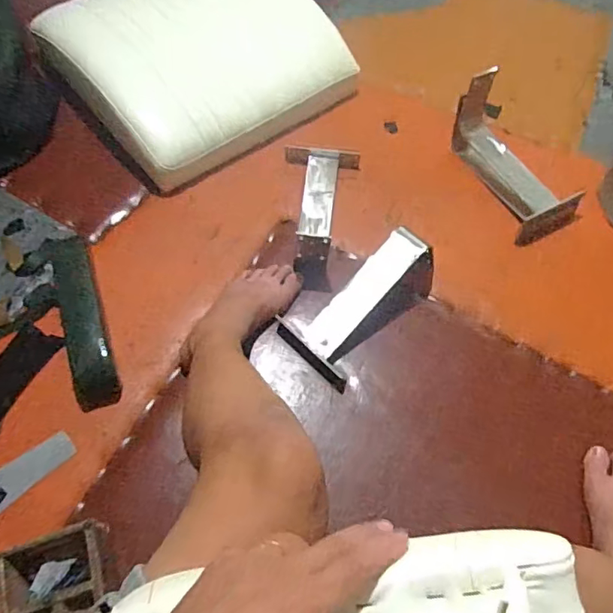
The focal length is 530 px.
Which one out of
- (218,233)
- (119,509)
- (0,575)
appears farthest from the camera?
(218,233)

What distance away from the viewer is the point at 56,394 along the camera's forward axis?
790 millimetres

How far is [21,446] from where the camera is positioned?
2.485 ft

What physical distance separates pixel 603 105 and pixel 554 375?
0.660m

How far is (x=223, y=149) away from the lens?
1.023m

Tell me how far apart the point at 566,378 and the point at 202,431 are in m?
0.633

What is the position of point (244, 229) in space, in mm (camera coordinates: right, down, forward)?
(-112, -139, 962)

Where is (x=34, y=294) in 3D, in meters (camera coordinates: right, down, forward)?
(-0.446, -0.019, 0.870)

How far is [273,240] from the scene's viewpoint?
37.55 inches

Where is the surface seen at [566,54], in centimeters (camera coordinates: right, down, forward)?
(52.8, -51.2, 107.8)

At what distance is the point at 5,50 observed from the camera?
1085 mm

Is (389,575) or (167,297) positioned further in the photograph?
(167,297)

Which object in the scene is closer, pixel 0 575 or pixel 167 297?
pixel 0 575

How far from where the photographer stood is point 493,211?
1.001m

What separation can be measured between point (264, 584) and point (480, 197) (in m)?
0.878

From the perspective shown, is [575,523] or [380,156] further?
[380,156]

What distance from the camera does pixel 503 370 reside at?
0.843 metres

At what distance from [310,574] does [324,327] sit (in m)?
0.559

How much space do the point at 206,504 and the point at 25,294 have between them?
0.600m

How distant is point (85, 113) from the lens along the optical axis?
1.094 m

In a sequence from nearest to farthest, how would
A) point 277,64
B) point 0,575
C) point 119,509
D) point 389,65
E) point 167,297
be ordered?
point 0,575
point 119,509
point 167,297
point 277,64
point 389,65

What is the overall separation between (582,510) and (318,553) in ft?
1.931

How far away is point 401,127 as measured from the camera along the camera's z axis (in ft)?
3.582
